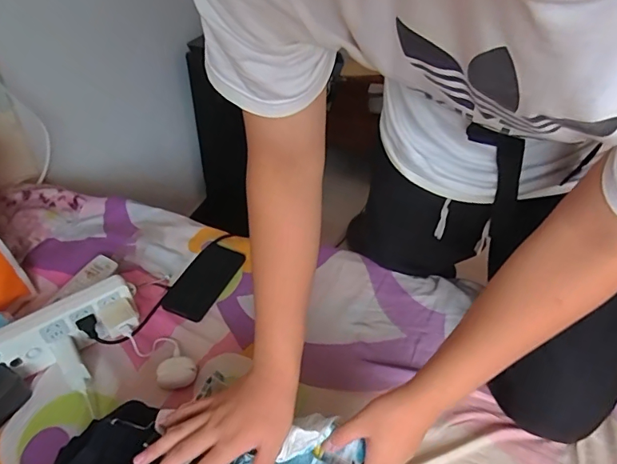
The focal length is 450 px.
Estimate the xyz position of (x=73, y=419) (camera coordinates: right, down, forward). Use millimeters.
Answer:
(-334, 266, 641)

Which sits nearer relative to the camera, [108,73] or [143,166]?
[108,73]

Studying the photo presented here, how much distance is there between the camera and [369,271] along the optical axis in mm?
816

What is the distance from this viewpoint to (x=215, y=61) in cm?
39.5

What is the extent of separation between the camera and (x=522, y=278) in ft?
1.394

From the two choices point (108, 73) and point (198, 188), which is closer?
point (108, 73)

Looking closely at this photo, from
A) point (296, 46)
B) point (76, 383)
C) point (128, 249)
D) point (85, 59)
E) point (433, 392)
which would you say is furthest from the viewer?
point (85, 59)

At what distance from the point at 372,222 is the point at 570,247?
0.489 meters

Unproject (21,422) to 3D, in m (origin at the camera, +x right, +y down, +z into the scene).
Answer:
(-0.399, 0.264, 0.626)

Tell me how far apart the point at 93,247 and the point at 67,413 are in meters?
0.306

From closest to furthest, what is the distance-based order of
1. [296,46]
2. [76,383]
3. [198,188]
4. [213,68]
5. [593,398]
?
[296,46]
[213,68]
[593,398]
[76,383]
[198,188]

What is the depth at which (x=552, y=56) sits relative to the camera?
26.5cm

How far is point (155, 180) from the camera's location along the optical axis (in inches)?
55.26

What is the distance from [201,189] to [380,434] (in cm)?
126.8

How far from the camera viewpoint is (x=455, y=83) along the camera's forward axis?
38.4 cm

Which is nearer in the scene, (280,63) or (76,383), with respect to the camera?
(280,63)

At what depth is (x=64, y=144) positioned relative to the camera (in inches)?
41.36

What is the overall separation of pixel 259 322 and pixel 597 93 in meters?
0.363

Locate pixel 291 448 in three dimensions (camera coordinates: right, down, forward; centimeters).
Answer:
(-1.8, 22.5, 46.9)

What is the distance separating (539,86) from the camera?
0.295m

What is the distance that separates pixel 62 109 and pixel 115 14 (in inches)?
12.43

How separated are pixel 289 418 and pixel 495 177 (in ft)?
1.256

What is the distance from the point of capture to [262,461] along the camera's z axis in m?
0.458
